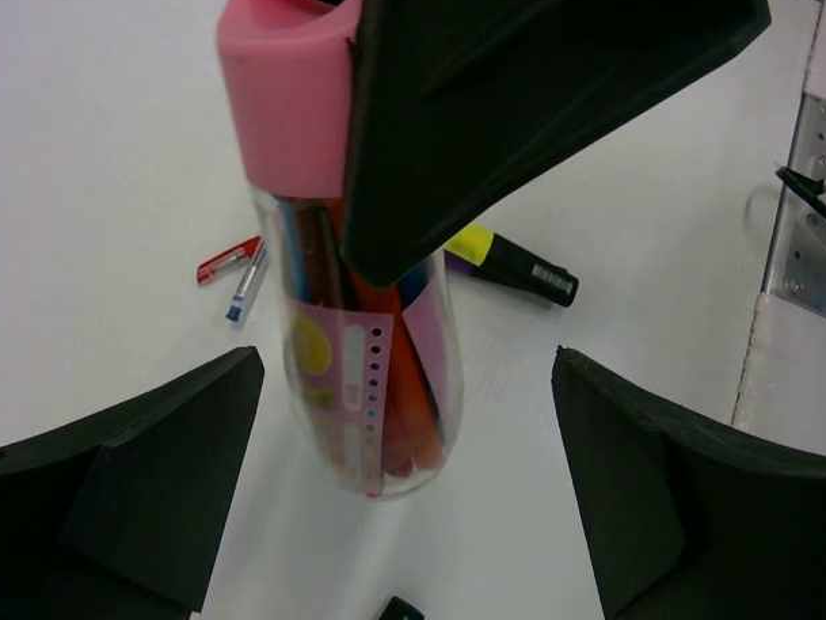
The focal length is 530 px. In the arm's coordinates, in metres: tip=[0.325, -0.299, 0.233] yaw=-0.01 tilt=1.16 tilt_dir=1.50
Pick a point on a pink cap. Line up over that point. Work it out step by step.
Pink cap: pixel (282, 40)
Spot straight below the gripper: (401, 361)
Gap right in the image ≈ -0.025 m
Gap up in the image ≈ 0.043 m
Image right, in the arm's axes = (cos(yaw), sin(yaw)) = (cos(-0.01), sin(-0.01)) = (1.000, -0.010)
Image up, in the arm's axes = (-sin(yaw), cos(yaw)) = (0.010, 1.000)
Move = gap right * image right + gap up * image up = -0.025 * (1.000, -0.010) + 0.043 * (0.010, 1.000) = (-0.025, 0.043) m
Target = tip + move = (0.325, -0.299) + (-0.025, 0.043) = (0.300, -0.256) m
Distance to move = sqrt((-0.025)^2 + 0.043^2) = 0.050 m
Lined up to begin with (within 0.02 m)? 0.050 >= 0.02, so no
